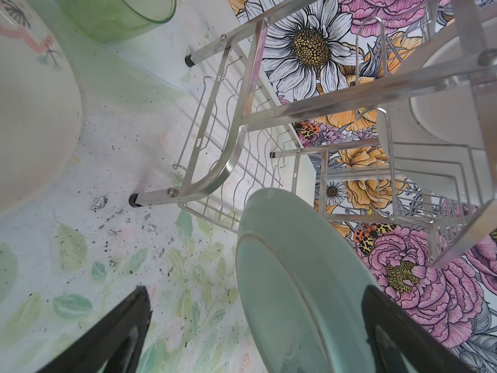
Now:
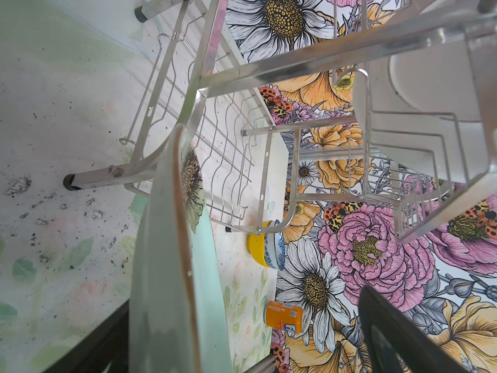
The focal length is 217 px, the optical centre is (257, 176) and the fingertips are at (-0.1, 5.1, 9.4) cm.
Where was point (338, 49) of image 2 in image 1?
[360, 94]
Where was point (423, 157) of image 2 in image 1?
[446, 182]
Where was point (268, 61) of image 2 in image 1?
[299, 102]
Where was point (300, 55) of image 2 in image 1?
[327, 97]
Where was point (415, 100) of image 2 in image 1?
[436, 129]
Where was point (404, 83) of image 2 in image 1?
[425, 114]
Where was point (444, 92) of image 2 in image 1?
[465, 122]
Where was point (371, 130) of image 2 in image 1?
[393, 157]
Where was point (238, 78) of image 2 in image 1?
[274, 117]
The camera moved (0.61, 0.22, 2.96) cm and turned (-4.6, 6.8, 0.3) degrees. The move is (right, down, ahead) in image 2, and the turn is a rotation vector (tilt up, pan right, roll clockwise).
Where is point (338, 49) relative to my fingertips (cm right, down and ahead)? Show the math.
Same point in image 1: (360, 94)
Lens distortion: small
With the camera's turn undone = (360, 94) rotated by (4.6, -6.8, -0.3) degrees = (332, 77)
Shift in y = 77 - 49 = 28 px
Pixels from centre = 77 - 176 = -99 px
Depth = (focal length * move down - pixels from centre * move ahead) / shift = (217 * 0.22 - (-99) * 2.96) / 28 = (47.74 - (-293.04)) / 28 = 340.78 / 28 = 12.2 cm
Right of the camera ~ 4.6 cm
Down from the camera ~ -6.7 cm
From the fingertips = (right, down, depth) - fingertips = (4.6, -6.7, 12.2) - (-0.1, 5.1, 9.4) = (4.7, -11.8, 2.8) cm
Between the fingers? no
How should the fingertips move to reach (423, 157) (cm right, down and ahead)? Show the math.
Same point in image 1: (446, 182)
Lens distortion: small
With the camera's turn undone = (446, 182) rotated by (4.6, -6.8, -0.3) degrees = (405, 164)
Shift in x = 405 - 423 = -18 px
Pixels from centre = 405 - 257 = 148 px
Depth = (focal length * move right - pixels from centre * move ahead) / shift = (217 * 0.61 - 148 * 2.96) / (-18) = (132.37 - 438.08) / (-18) = -305.71 / (-18) = 17.0 cm
Right of the camera = (x - centre x) * depth / focal length = (423 - 257) * 17.0 / 217 = 13.0 cm
Down from the camera = (y - centre y) * depth / focal length = (157 - 176) * 17.0 / 217 = -1.5 cm
From the fingertips = (right, down, depth) - fingertips = (13.0, -1.5, 17.0) - (-0.1, 5.1, 9.4) = (13.1, -6.6, 7.6) cm
Between the fingers? no
